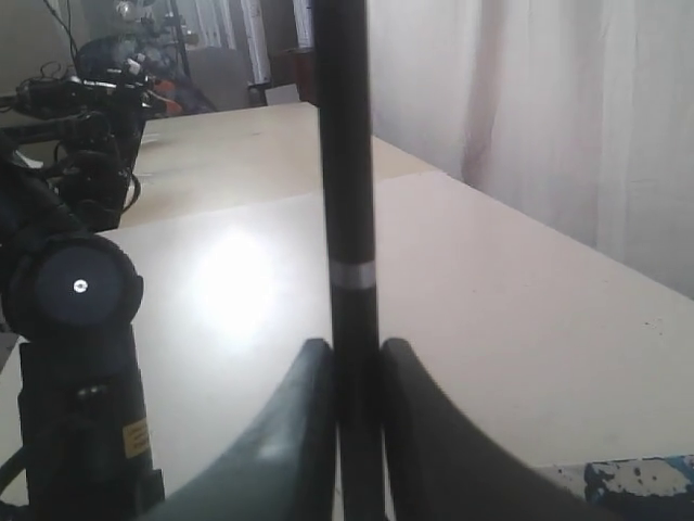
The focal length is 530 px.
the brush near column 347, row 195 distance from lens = 10 centimetres
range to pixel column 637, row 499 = 38 centimetres
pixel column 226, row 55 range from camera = 302 centimetres
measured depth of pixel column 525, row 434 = 46 centimetres
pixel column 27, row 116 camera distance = 124 centimetres
